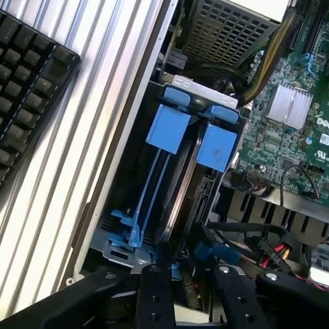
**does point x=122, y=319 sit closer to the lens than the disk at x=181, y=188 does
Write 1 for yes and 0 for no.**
1

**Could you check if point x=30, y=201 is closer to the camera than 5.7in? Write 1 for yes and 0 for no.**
0

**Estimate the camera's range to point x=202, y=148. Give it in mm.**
About 171mm.

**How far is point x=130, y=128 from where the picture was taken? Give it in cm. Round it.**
That's 16cm.

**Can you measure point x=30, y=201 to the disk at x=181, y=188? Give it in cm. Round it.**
22cm

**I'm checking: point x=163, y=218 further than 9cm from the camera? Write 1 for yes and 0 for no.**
1

